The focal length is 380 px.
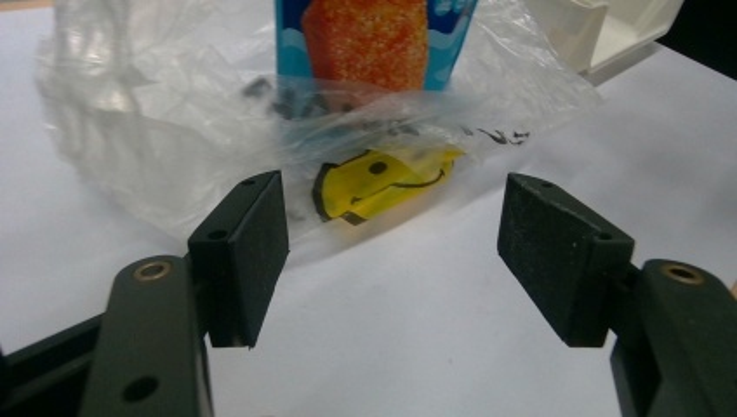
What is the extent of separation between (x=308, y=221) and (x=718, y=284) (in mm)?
188

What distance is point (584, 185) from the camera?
0.971ft

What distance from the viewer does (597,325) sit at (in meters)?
0.081

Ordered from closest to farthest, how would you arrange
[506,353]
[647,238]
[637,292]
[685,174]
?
1. [637,292]
2. [506,353]
3. [647,238]
4. [685,174]

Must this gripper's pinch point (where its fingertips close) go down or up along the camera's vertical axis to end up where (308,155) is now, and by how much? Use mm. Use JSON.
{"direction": "up", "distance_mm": 25}

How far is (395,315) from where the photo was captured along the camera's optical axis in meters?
0.197

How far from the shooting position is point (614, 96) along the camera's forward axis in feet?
1.311

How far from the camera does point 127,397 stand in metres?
0.048

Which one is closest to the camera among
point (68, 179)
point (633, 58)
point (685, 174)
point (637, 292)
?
point (637, 292)

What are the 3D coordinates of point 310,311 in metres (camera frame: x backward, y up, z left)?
(-0.191, -0.052, 0.030)

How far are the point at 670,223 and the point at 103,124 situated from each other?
399 mm

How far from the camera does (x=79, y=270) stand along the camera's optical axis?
18.5 cm

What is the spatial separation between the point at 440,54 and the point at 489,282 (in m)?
0.146

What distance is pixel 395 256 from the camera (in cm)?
22.2

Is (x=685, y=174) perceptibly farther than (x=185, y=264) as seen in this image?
Yes

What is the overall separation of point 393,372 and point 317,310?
0.048 m

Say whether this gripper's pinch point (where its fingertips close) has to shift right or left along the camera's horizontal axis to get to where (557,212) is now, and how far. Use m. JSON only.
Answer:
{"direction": "right", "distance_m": 0.039}

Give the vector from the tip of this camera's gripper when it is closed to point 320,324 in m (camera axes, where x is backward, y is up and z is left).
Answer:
(-0.080, -0.062, 0.028)

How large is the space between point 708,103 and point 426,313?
0.454 meters

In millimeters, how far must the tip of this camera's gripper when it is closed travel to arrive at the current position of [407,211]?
140

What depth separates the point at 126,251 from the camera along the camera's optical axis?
0.641 feet

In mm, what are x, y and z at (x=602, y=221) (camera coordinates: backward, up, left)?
(-82, -3, -51)

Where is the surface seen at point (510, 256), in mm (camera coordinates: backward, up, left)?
(-110, -14, -41)

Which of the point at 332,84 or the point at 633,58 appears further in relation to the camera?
the point at 633,58

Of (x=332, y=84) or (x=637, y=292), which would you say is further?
(x=332, y=84)

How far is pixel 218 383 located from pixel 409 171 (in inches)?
5.88

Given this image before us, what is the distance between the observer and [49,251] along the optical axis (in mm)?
189
